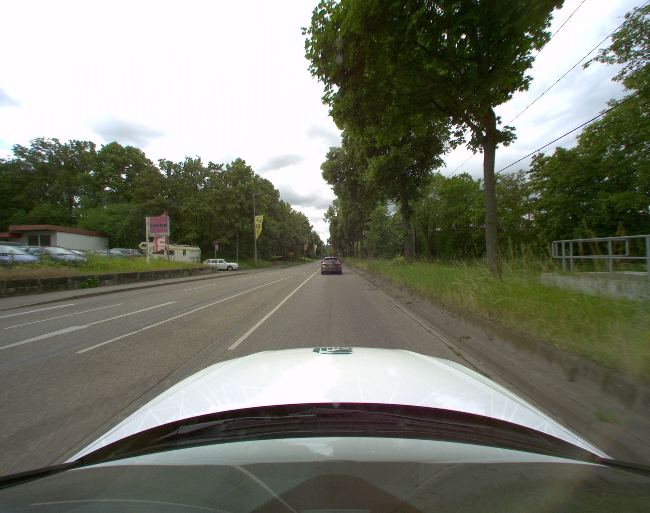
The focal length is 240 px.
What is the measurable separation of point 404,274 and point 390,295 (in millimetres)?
1390

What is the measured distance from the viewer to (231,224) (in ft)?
138

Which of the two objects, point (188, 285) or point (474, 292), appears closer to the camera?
point (474, 292)

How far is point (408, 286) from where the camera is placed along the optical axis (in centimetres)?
858

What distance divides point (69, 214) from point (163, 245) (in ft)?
86.4

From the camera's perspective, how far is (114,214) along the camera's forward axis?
33676 mm

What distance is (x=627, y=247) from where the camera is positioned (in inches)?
613

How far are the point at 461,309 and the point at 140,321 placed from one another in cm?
755

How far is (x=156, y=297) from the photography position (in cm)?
993

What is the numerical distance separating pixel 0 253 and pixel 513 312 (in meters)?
18.6

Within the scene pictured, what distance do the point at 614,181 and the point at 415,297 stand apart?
18.7 meters

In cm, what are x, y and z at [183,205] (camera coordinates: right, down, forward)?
(-1993, -672, 3320)

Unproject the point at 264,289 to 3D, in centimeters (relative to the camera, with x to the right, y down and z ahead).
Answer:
(-308, 162, 1158)

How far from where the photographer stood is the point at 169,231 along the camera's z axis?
18305mm

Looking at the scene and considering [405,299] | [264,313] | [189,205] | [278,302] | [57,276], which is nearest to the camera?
[264,313]

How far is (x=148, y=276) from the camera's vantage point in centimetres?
1617

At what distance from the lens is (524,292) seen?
166 inches

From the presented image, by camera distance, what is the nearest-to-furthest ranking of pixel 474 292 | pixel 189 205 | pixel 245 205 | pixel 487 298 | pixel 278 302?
pixel 487 298 → pixel 474 292 → pixel 278 302 → pixel 189 205 → pixel 245 205

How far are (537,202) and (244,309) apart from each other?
2546cm

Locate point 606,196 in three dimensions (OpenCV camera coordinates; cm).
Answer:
(1752, -368, 1541)

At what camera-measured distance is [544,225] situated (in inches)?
805

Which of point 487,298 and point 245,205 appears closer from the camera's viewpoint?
point 487,298
